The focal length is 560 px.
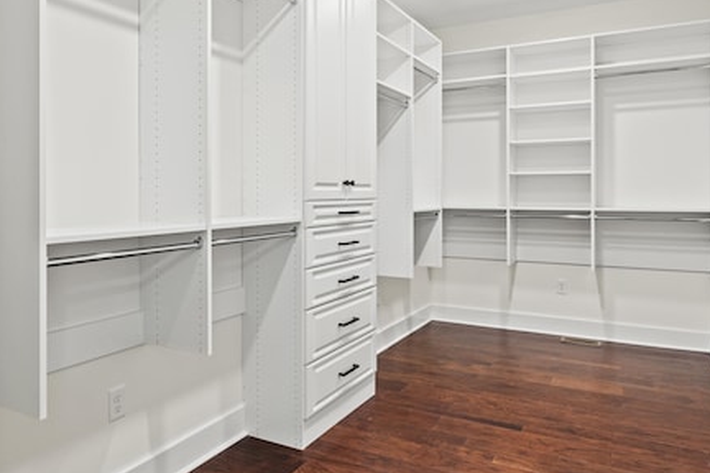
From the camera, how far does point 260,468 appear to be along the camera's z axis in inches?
99.3

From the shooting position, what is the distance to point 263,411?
2.82 m

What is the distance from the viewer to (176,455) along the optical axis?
2.44 m

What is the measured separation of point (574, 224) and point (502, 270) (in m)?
0.74

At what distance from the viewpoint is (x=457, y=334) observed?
4.92 metres

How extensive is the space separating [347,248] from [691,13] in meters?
3.42

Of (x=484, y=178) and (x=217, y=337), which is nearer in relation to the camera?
(x=217, y=337)

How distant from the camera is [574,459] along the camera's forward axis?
267 cm

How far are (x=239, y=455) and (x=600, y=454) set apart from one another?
1680 millimetres

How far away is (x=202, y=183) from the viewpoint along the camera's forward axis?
79.6 inches

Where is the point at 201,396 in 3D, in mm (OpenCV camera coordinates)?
(-706, 729, 2595)

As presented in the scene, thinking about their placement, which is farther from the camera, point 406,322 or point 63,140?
point 406,322

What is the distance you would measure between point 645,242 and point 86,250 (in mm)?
4254

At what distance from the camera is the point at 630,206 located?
15.1ft

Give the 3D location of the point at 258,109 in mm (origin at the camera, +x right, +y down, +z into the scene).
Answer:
(-475, -630, 2705)

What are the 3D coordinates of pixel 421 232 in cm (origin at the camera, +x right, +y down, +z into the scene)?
(56, -4, 475)

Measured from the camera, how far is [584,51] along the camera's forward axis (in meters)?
4.60

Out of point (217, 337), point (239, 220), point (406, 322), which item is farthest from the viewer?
point (406, 322)

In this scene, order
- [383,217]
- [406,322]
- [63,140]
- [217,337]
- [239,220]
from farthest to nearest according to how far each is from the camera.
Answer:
[406,322] > [383,217] > [217,337] > [239,220] > [63,140]

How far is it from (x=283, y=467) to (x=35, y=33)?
199 cm

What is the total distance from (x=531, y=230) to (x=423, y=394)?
2124mm

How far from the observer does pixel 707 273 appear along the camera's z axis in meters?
4.41

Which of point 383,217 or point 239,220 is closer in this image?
point 239,220
